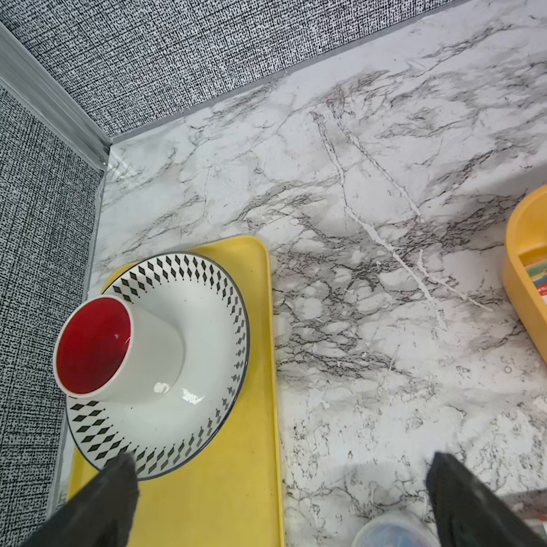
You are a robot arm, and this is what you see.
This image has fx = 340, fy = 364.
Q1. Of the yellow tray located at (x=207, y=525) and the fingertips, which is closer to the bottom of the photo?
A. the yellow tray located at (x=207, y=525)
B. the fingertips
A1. A. the yellow tray located at (x=207, y=525)

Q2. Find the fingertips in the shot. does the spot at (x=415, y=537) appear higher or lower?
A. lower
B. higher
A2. A. lower

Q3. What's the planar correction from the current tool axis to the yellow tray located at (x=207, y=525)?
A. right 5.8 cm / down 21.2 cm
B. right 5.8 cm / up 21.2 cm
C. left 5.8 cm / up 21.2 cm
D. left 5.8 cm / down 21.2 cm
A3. D. left 5.8 cm / down 21.2 cm

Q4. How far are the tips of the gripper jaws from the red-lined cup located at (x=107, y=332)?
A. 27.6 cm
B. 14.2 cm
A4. A. 27.6 cm

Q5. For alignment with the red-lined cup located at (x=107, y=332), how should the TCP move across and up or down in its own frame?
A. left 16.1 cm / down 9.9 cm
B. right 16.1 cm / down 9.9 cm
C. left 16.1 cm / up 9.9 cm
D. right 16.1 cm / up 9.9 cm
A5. A. left 16.1 cm / down 9.9 cm

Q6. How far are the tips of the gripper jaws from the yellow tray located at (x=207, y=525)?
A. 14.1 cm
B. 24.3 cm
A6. B. 24.3 cm

